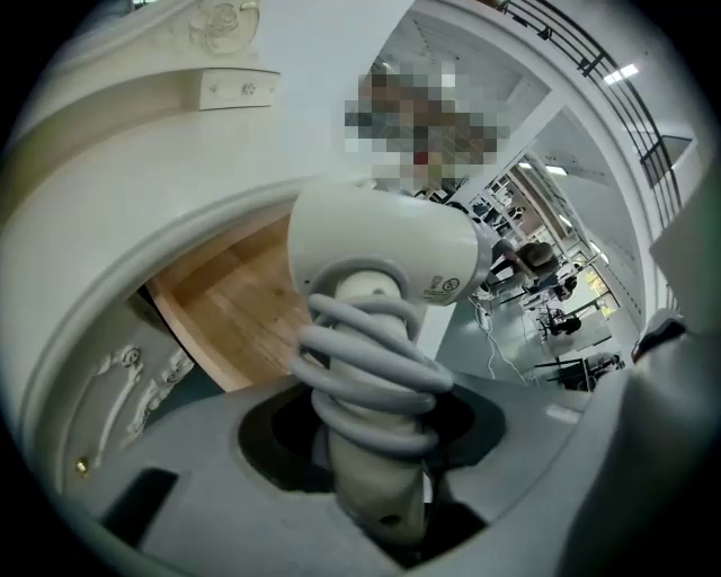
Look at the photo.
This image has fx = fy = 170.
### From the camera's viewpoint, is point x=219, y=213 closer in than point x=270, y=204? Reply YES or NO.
YES

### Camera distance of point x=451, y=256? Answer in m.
roughly 0.105 metres

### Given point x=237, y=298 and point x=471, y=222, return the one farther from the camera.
point x=237, y=298

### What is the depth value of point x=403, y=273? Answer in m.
roughly 0.109 metres

